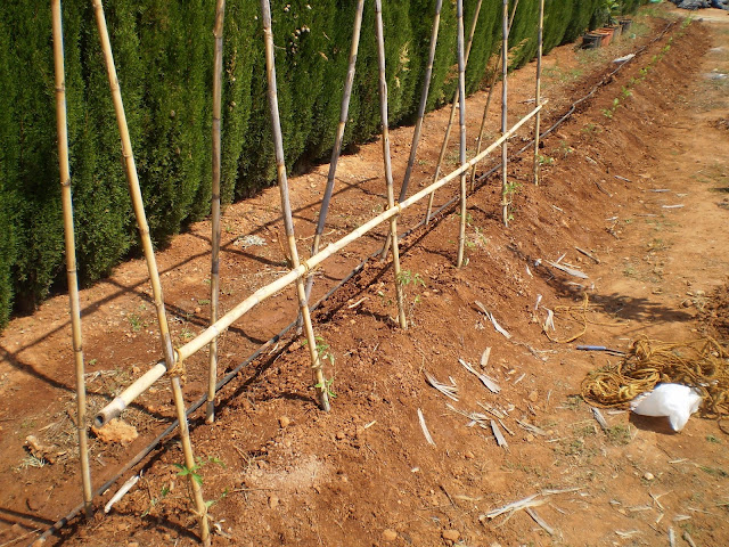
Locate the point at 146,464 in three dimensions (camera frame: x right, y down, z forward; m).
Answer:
(-1.15, 1.01, 3.11)

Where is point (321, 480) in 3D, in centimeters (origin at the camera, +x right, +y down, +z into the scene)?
(-22, 106, 302)

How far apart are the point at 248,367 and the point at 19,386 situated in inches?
55.6

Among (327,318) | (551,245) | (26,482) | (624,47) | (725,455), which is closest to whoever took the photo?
(26,482)

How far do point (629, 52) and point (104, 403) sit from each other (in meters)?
17.5

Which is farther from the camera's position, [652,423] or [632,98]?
[632,98]

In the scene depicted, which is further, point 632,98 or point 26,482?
point 632,98

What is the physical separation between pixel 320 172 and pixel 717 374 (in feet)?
16.7

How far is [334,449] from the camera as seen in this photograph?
126 inches

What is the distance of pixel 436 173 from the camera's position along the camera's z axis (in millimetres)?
5270

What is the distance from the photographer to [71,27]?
159 inches

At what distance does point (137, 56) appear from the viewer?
4543 mm

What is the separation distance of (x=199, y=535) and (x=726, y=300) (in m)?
4.74

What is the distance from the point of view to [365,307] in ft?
14.4

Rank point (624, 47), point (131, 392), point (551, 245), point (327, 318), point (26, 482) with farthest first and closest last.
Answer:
point (624, 47)
point (551, 245)
point (327, 318)
point (26, 482)
point (131, 392)

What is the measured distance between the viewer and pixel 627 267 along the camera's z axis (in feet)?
19.7

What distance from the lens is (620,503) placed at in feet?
10.8

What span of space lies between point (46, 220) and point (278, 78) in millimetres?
3089

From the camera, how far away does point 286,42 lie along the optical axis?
6352mm

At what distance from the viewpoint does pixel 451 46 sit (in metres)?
10.1

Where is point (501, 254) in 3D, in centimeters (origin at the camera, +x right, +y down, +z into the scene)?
(128, -18, 549)

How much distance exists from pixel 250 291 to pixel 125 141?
2.83m

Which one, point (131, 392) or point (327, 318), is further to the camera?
point (327, 318)
